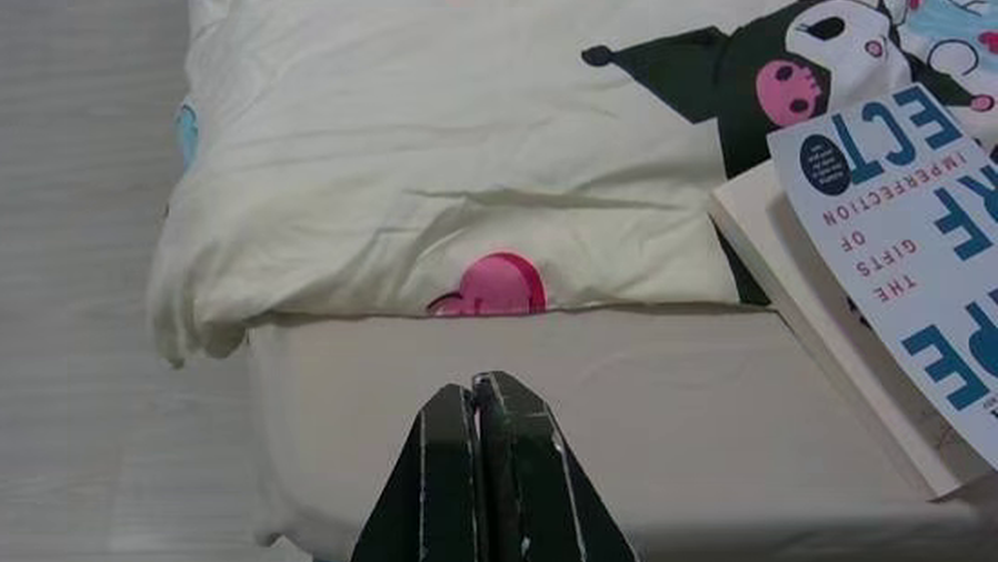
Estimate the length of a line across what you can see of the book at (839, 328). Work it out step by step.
Actual span ~ 19.4 cm
Opposite edges: (732, 180), (955, 488)
Span in pixels = sqrt((955 - 732)**2 + (488 - 180)**2) = 380 px
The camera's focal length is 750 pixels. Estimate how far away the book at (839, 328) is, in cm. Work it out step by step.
Depth = focal length * actual span / span in pixels = 750 * 19.4 / 380 = 38.3 cm
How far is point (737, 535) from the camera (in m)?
0.394
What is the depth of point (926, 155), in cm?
41.5
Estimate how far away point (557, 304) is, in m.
0.432
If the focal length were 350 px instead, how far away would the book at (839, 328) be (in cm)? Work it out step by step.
Depth = focal length * actual span / span in pixels = 350 * 19.4 / 380 = 17.9 cm
